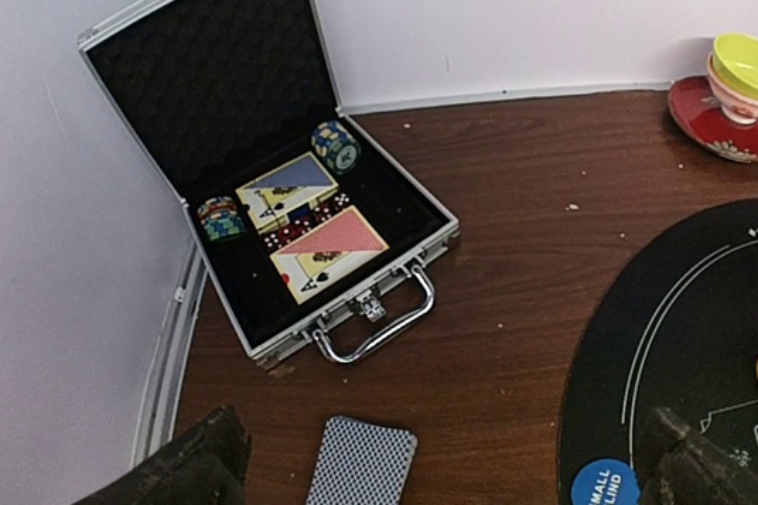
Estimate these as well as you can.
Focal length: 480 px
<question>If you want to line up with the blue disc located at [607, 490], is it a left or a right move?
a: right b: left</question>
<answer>a</answer>
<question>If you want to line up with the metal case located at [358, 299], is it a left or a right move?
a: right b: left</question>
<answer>b</answer>
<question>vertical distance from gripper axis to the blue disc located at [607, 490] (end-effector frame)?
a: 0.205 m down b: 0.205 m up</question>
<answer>a</answer>
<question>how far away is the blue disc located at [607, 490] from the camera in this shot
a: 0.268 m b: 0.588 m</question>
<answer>a</answer>
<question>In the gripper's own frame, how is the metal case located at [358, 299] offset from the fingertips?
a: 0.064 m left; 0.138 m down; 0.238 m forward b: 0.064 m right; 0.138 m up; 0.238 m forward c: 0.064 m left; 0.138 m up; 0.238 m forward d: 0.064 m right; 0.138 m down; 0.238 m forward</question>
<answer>a</answer>
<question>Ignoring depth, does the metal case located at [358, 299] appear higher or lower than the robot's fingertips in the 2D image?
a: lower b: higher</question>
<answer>b</answer>
